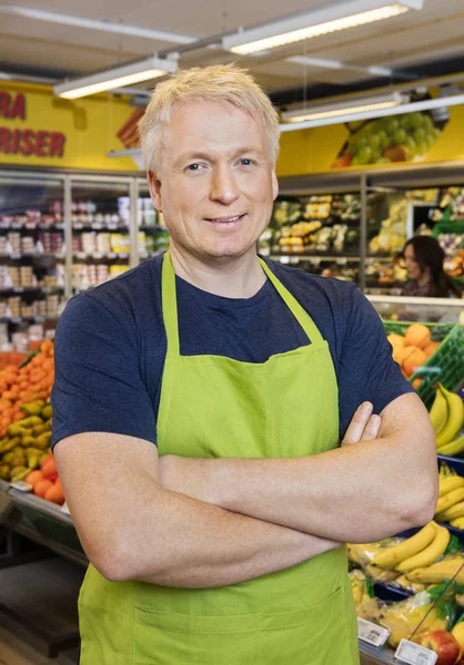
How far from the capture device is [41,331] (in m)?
8.55

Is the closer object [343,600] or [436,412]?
[343,600]

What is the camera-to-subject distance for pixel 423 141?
27.2 ft

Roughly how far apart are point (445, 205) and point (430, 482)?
6.84m

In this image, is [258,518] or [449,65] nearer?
[258,518]

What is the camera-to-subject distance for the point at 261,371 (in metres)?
1.51

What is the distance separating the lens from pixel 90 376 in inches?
55.0

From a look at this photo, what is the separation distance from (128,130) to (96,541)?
846cm

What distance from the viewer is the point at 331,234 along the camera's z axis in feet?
29.8

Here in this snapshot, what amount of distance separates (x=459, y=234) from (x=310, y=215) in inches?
73.9

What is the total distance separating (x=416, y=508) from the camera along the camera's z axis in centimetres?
147

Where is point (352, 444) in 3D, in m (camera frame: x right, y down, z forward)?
(0.21, 0.20, 1.50)

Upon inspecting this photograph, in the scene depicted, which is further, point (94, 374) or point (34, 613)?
point (34, 613)

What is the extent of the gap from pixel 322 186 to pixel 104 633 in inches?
312

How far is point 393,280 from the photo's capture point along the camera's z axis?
8250mm

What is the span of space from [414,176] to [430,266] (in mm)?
1700

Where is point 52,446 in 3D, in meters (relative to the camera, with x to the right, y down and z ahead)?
(-0.29, 0.19, 1.41)

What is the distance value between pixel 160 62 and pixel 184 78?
4349 mm

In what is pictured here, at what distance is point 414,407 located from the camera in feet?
5.18

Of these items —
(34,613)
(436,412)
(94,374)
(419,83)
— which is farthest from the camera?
(419,83)

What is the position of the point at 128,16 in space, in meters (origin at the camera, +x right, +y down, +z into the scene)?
(-0.80, -2.44, 6.61)

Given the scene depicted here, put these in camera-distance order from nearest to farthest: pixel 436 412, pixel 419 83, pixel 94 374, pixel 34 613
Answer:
pixel 94 374 < pixel 436 412 < pixel 34 613 < pixel 419 83

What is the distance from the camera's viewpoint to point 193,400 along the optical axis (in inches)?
57.9
